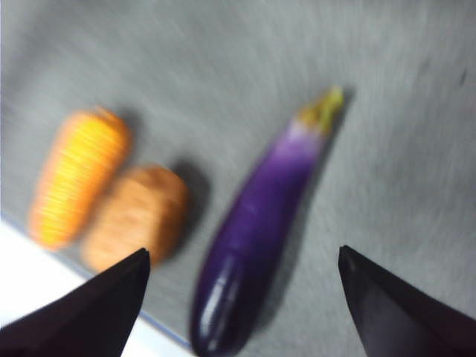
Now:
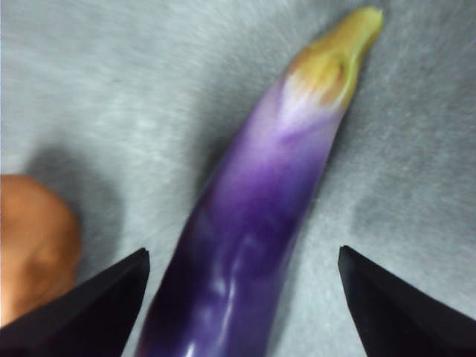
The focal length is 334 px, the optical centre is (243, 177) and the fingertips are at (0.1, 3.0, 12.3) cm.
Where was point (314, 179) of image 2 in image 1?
[309, 171]
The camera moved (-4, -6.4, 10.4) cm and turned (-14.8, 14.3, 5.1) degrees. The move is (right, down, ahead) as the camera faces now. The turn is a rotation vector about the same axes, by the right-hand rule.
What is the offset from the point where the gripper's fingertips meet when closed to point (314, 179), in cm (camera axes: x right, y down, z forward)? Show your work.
Same point in image 1: (309, 171)
Lens distortion: small
Without the rotation = (309, 171) rotated by (14.8, -14.3, -5.1) degrees = (221, 81)
Shift in y = 81 - 179 = -98 px
Pixels from centre = 81 - 177 = -96 px
Depth = (focal length · move down - pixels from centre · move ahead) / shift = (334 · (-6.4) - (-96) · 10.4) / (-98) = (-2137.6 - (-998.4)) / (-98) = -1139.2 / (-98) = 11.6 cm
Right of the camera = (x - centre x) · depth / focal length = (314 - 243) · 11.6 / 334 = 2.5 cm
Down from the camera = (y - centre y) · depth / focal length = (179 - 177) · 11.6 / 334 = 0.1 cm
Offset = (right, down, depth) - fingertips = (2.5, 0.1, 11.6) - (0.1, 3.0, 12.3) = (2.4, -2.9, -0.7) cm
Between the fingers? no
